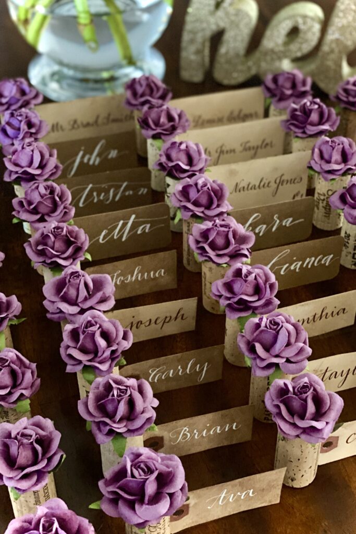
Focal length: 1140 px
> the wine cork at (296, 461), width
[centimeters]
2.6 cm
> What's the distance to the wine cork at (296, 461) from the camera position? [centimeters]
60.9 cm
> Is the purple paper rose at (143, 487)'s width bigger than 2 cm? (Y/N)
Y
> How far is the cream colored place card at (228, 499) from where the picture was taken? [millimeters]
600 mm
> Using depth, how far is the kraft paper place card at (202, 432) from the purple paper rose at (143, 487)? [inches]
3.6 in
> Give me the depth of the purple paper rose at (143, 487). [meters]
0.547 m
